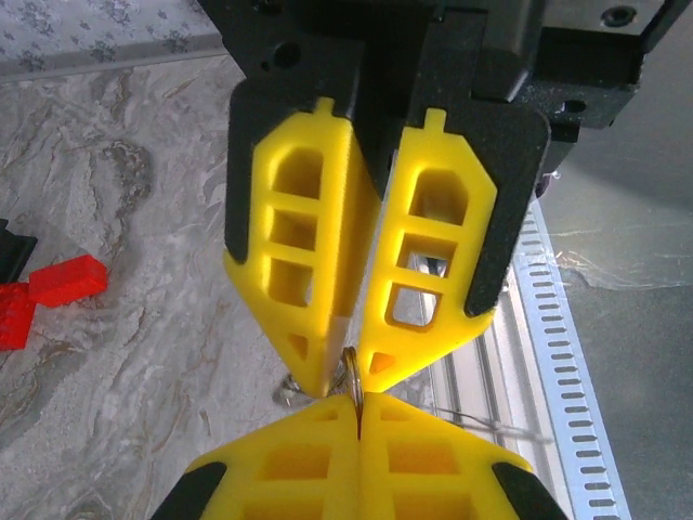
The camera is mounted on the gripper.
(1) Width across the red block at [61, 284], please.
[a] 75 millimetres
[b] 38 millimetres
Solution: b
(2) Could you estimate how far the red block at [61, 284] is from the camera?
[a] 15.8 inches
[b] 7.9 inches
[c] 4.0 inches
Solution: a
